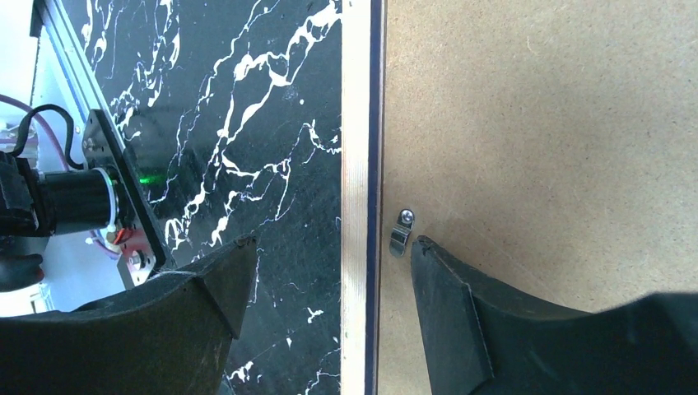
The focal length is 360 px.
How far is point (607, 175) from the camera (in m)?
0.110
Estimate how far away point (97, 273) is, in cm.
46.8
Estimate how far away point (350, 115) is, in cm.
16.6
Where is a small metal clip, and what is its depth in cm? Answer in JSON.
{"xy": [406, 218], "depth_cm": 15.6}
